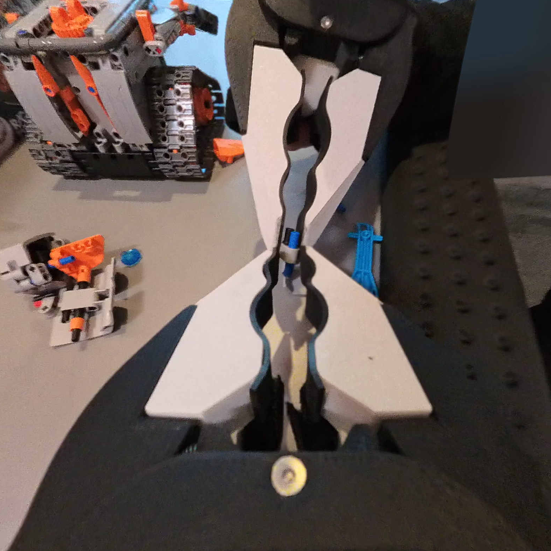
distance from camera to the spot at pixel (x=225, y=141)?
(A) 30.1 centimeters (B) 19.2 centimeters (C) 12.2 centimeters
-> A
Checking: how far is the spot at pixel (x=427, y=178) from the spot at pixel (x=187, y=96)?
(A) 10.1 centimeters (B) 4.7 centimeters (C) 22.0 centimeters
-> C
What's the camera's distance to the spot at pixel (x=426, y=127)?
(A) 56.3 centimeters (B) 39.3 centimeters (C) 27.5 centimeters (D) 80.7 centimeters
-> C
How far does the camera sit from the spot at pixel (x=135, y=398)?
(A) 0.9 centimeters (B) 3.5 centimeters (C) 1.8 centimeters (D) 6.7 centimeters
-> D
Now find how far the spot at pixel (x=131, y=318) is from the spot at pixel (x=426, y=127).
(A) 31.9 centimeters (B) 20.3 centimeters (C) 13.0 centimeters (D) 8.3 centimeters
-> A
